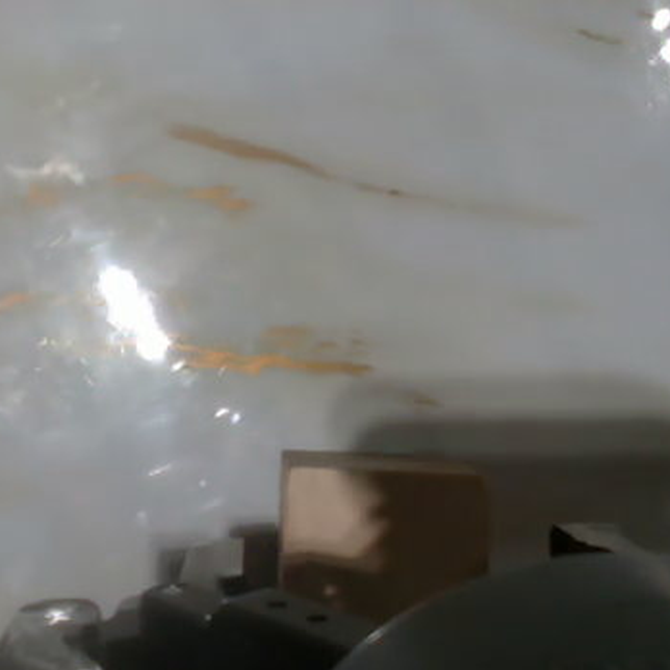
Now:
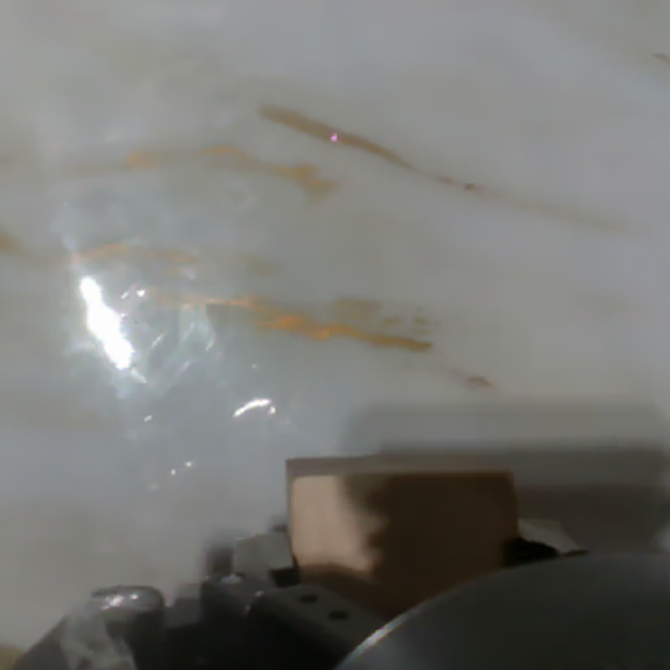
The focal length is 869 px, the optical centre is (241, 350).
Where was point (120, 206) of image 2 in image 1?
[23, 251]
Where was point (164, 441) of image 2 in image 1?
[98, 501]
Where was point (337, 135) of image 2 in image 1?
[253, 151]
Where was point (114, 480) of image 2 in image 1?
[47, 549]
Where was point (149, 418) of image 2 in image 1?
[78, 478]
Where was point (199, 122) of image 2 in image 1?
[100, 151]
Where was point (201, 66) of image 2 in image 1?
[96, 91]
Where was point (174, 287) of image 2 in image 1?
[90, 333]
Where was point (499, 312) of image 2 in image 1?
[443, 324]
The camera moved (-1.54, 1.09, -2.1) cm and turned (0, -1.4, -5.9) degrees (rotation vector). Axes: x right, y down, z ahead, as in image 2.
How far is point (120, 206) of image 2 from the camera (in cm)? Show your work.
Same point in image 1: (23, 251)
Lens distortion: small
Corrected for the turn = (23, 251) rotated by (0, 1.4, 5.9) degrees = (57, 231)
Parallax in x = 57 - 120 = -63 px
Pixels from centre = 57 - 241 = -184 px
Depth = (focal length · move right - pixels from centre · move ahead) / parallax = (869 · (-1.54) - (-184) · (-2.1)) / (-63) = (-1338.26 - 386.4) / (-63) = -1724.66 / (-63) = 27.4 cm
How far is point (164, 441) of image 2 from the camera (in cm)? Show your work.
Same point in image 1: (98, 501)
Lens distortion: small
Corrected for the turn = (98, 501) rotated by (0, 1.4, 5.9) degrees = (105, 486)
Parallax in x = 105 - 164 = -59 px
Pixels from centre = 105 - 241 = -136 px
Depth = (focal length · move right - pixels from centre · move ahead) / parallax = (869 · (-1.54) - (-136) · (-2.1)) / (-59) = (-1338.26 - 285.6) / (-59) = -1623.86 / (-59) = 27.5 cm
